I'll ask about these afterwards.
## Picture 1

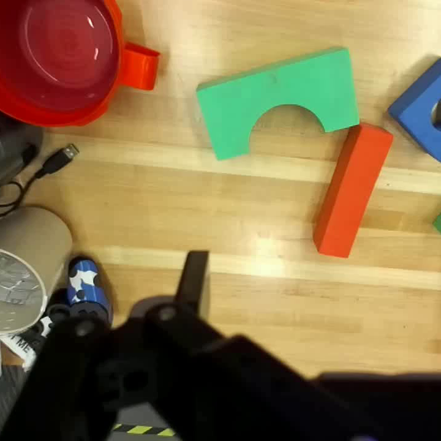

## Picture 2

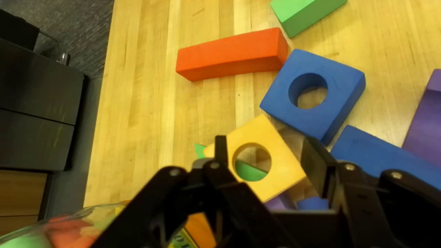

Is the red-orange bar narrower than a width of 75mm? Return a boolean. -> True
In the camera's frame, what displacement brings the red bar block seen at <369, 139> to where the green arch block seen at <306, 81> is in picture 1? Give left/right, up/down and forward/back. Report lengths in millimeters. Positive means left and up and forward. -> (67, 51, -27)
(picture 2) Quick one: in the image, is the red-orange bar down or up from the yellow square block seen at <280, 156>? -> up
